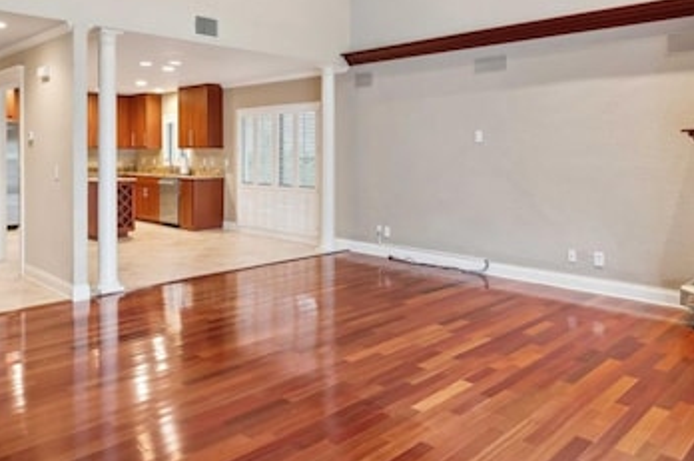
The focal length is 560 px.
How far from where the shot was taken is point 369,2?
7147 millimetres

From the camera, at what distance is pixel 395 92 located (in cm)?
702

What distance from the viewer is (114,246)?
5.25 meters

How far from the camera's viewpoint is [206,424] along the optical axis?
112 inches

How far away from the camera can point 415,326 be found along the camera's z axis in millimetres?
4543

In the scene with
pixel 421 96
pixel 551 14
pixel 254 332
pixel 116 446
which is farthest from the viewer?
pixel 421 96

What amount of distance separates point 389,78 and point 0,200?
16.8 ft

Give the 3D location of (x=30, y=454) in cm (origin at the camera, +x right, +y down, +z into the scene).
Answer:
(-142, 99, 249)

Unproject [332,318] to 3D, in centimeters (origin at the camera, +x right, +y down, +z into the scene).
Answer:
(-15, 69, 469)

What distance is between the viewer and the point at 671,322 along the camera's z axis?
488cm

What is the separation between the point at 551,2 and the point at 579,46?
0.56 metres

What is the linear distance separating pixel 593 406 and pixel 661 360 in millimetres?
1036

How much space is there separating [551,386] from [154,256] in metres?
5.18

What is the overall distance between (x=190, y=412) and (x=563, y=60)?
479 centimetres

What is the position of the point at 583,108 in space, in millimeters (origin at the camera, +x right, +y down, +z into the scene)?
(2263, -1213, 5598)

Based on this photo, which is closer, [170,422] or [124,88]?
[170,422]

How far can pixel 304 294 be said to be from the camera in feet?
17.8

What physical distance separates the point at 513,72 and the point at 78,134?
447cm

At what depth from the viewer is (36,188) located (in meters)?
5.53

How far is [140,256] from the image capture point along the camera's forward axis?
281 inches

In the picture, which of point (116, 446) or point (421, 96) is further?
point (421, 96)

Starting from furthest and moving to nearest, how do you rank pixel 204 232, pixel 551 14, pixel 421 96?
pixel 204 232 → pixel 421 96 → pixel 551 14

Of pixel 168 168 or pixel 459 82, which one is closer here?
pixel 459 82
